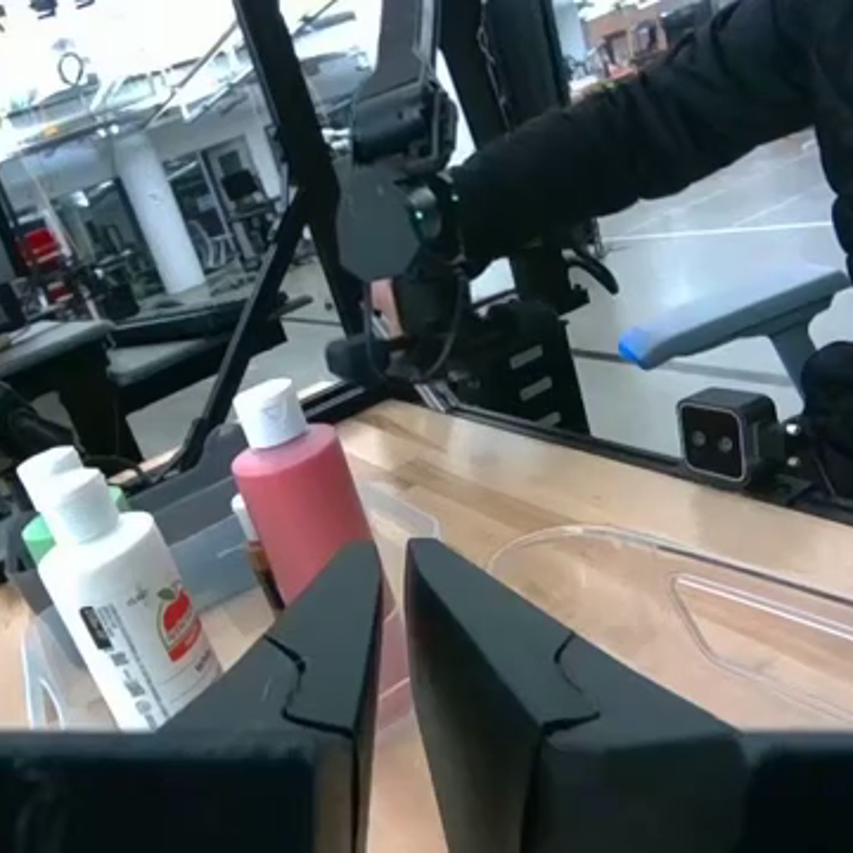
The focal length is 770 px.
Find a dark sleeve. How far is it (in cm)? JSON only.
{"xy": [612, 152], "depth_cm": 54.5}
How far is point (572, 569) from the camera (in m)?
0.43
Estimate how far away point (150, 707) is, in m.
0.31
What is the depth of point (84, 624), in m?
0.30
